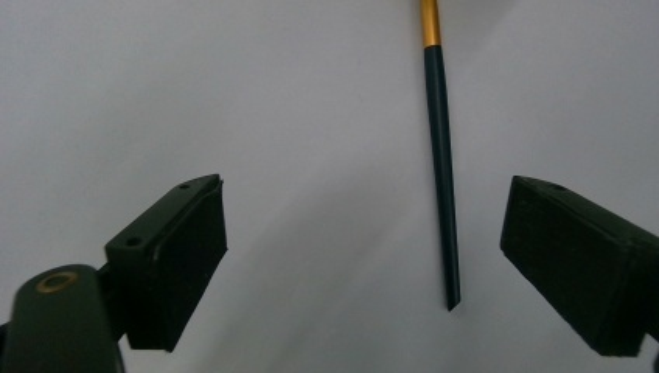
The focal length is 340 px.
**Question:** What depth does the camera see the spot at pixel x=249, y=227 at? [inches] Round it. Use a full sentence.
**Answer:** The z-distance from the camera to the spot at pixel x=249, y=227 is 6 inches.

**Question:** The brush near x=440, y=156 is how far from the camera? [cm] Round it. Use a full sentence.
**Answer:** The range from the camera to the brush near x=440, y=156 is 14 centimeters.

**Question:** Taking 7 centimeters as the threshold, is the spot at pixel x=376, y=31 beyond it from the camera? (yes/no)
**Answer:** Yes

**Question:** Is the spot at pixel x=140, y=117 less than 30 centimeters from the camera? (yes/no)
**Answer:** Yes

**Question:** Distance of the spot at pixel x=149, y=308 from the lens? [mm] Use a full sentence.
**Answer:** From the lens, the spot at pixel x=149, y=308 is about 67 millimeters away.

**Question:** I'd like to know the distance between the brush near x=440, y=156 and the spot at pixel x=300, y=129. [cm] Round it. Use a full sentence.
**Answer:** The estimated distance from the spot at pixel x=300, y=129 to the brush near x=440, y=156 is 6 centimeters.

